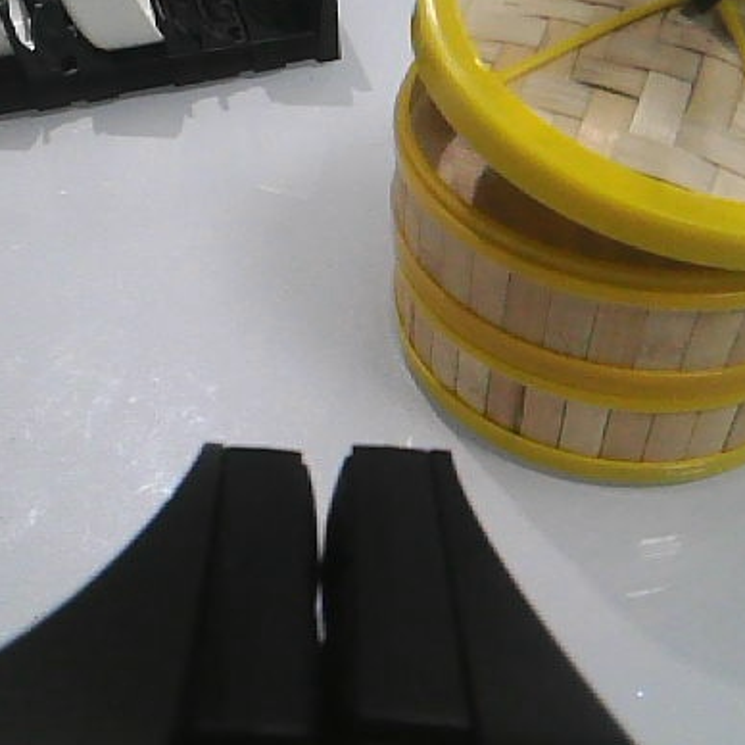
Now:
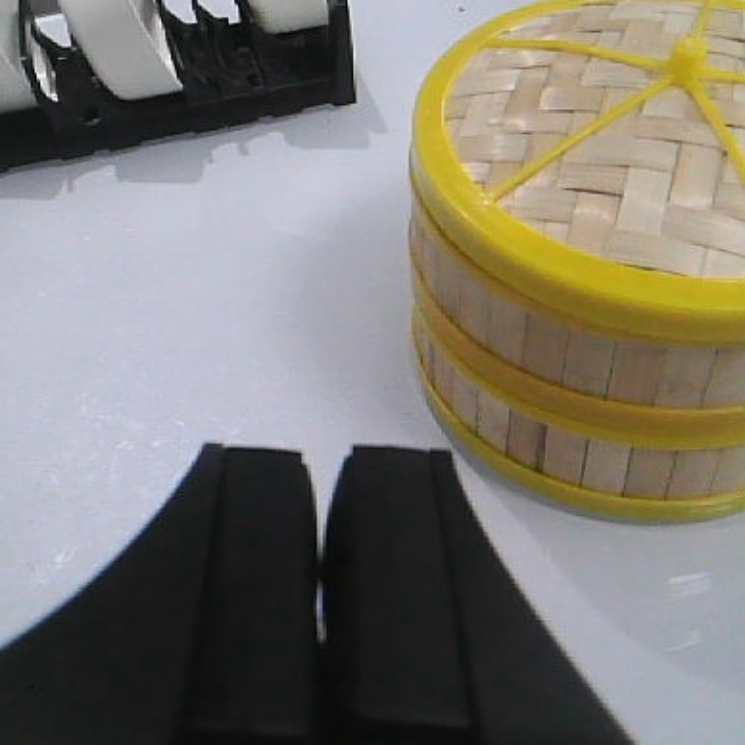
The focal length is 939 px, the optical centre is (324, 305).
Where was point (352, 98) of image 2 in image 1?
[336, 55]
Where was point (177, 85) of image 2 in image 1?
[158, 36]
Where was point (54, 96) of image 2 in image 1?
[30, 44]
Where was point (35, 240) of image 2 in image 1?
[10, 192]
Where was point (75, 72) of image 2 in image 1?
[53, 19]
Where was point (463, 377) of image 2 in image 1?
[443, 337]
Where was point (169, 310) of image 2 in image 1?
[147, 265]
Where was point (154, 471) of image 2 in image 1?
[130, 427]
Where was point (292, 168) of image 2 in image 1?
[274, 124]
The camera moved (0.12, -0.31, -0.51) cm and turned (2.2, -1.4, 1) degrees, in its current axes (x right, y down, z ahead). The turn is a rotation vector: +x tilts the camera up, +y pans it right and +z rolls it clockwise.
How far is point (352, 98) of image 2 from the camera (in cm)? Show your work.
Same point in image 1: (336, 55)
Lens distortion: small
With the camera's turn undone = (336, 55) rotated by (-2.2, 1.4, -1) degrees = (355, 93)
Parallax in y = 93 - 98 = -5 px, too small to triangulate
Depth ≈ 68.0 cm
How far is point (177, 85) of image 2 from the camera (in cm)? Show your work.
Same point in image 1: (158, 36)
Lens distortion: small
With the camera's turn undone = (158, 36) rotated by (-2.2, 1.4, -1) degrees = (179, 78)
Parallax in y = 78 - 85 = -7 px, too small to triangulate
Depth ≈ 64.4 cm
